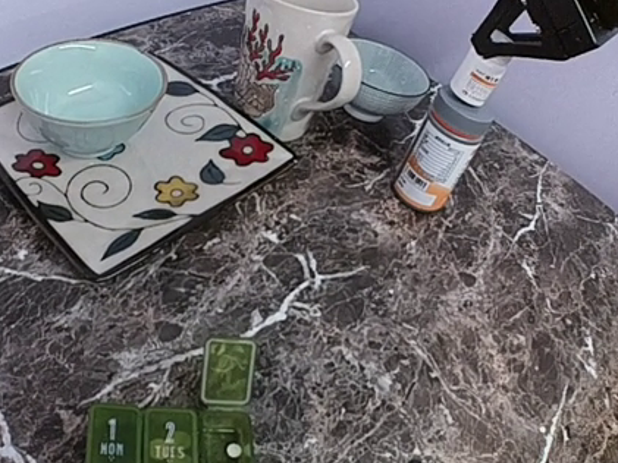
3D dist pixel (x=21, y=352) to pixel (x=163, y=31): 17 in
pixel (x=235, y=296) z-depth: 13 in
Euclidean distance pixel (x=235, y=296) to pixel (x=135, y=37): 14 in
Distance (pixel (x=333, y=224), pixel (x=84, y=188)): 8 in
